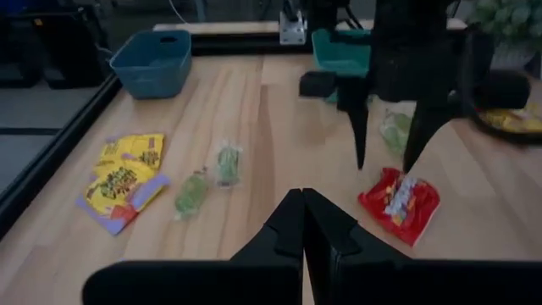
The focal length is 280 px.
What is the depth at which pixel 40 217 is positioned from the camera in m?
0.293

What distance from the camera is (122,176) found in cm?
31.5

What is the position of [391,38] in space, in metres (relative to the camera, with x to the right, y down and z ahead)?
(0.098, -0.097, 0.226)

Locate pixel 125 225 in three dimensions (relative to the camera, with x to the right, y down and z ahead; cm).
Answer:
(-15.2, 7.3, 28.2)

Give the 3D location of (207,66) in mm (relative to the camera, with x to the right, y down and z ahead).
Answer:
(-125, -170, 526)

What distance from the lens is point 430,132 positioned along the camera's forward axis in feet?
0.826

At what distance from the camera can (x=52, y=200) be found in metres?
0.308

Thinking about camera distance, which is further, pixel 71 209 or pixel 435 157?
pixel 435 157

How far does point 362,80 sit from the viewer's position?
255 mm

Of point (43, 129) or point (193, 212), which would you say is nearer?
point (193, 212)

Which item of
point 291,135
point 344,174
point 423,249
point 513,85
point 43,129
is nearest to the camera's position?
point 513,85

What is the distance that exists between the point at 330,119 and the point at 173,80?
256 millimetres

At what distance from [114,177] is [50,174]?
0.301ft

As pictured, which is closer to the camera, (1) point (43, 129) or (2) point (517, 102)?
(2) point (517, 102)

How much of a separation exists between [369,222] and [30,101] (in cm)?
259.2

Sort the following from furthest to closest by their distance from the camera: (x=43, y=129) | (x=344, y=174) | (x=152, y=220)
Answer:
(x=43, y=129) > (x=344, y=174) > (x=152, y=220)

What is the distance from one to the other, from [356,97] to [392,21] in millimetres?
67

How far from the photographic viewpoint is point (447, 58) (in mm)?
180

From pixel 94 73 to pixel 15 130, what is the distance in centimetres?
64.0

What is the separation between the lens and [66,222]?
0.944 feet

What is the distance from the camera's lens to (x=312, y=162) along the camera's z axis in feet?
1.111

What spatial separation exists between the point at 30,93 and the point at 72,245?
251.0cm

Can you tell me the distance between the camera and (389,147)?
353 mm
